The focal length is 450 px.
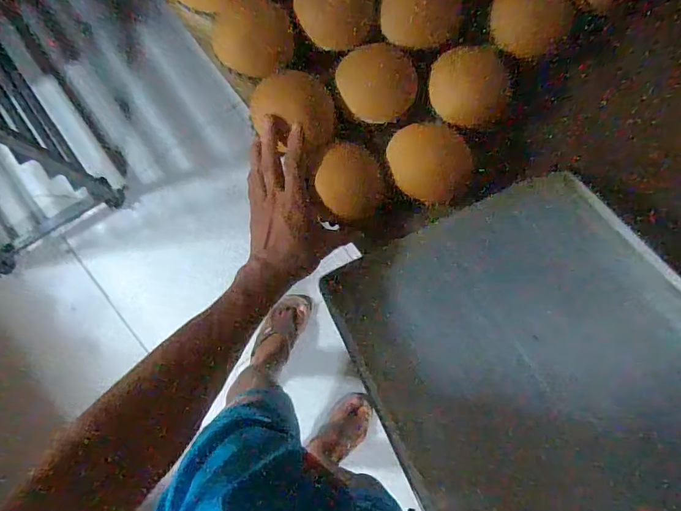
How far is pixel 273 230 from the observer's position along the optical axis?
465 millimetres

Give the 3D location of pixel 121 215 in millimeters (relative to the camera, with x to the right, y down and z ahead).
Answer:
(-614, -111, 1252)

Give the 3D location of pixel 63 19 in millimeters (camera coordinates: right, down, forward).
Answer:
(-765, -652, 1237)

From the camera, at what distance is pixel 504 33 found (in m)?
0.562

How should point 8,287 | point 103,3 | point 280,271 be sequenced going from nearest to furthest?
point 280,271
point 8,287
point 103,3

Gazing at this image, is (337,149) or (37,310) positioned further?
(37,310)

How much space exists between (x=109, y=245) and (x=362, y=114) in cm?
100.9

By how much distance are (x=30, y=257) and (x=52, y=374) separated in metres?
0.321

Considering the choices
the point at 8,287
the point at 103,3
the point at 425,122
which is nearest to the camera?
the point at 425,122

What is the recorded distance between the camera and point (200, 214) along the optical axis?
1366mm

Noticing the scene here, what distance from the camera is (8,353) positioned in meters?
1.165

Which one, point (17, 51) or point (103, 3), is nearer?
point (17, 51)

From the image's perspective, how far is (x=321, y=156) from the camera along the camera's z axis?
19.12 inches

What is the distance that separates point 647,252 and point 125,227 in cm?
122.6

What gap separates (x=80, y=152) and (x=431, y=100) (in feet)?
3.391

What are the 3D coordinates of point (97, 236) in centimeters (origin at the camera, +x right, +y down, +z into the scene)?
(-67.1, -5.3, 123.2)

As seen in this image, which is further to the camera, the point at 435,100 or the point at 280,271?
the point at 435,100

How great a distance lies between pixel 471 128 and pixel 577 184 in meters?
0.140

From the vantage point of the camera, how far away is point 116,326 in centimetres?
127.9

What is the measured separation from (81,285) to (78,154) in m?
0.354

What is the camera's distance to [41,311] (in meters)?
1.182

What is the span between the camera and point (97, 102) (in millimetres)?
1263

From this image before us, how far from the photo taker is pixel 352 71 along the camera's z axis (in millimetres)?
525
